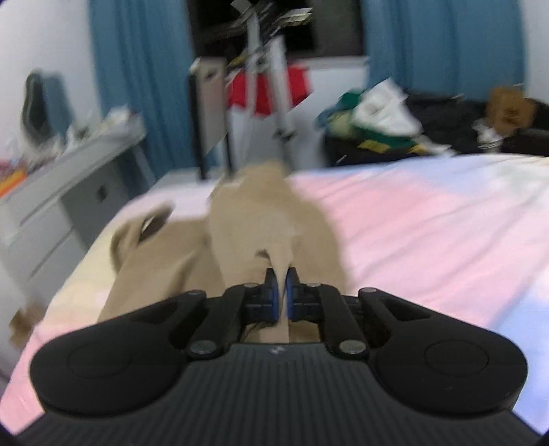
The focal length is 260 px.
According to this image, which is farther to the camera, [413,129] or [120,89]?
[120,89]

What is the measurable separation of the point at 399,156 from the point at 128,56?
1.780 m

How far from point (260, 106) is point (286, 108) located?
20.8 centimetres

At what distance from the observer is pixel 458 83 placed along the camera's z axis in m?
1.102

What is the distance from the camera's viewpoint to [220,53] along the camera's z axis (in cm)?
159.8

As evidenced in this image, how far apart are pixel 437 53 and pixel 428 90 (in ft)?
0.856

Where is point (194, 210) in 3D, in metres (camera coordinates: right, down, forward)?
(-0.151, -0.013, 0.442)

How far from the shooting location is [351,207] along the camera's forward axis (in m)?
0.388

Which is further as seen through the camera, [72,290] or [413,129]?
[413,129]

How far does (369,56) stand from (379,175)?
3.932 feet

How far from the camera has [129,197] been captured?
5.799 ft

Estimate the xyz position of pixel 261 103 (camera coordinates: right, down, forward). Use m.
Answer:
(-0.083, -0.560, 1.156)

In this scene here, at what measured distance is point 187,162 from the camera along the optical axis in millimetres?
1690

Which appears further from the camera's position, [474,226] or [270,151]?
[270,151]

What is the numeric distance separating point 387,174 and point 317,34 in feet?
4.799

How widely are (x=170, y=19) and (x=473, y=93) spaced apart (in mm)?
1976

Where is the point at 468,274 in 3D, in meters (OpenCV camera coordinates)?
(0.228, 0.068, 0.238)

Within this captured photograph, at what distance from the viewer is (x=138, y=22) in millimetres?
1149

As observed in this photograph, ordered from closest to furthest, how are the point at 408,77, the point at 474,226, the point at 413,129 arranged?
the point at 474,226 < the point at 413,129 < the point at 408,77

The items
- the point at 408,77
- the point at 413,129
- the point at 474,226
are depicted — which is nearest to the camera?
the point at 474,226

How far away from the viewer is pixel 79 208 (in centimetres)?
122.6

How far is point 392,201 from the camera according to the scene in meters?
0.379

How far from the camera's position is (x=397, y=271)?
0.276 metres
